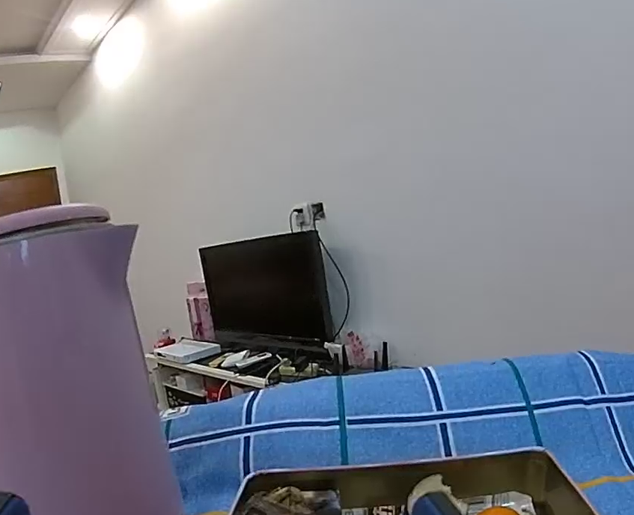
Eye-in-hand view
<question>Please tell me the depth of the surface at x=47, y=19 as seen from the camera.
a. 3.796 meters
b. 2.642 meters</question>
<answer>b. 2.642 meters</answer>
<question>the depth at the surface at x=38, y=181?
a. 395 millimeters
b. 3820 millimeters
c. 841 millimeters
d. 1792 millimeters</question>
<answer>b. 3820 millimeters</answer>
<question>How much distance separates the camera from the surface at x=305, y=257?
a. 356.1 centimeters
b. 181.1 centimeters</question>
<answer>b. 181.1 centimeters</answer>
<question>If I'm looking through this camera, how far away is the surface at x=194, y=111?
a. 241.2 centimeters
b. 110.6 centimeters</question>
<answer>a. 241.2 centimeters</answer>
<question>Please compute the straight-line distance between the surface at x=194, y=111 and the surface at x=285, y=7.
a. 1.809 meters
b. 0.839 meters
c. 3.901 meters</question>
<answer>b. 0.839 meters</answer>
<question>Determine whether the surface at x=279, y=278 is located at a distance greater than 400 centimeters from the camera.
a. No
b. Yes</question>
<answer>a. No</answer>
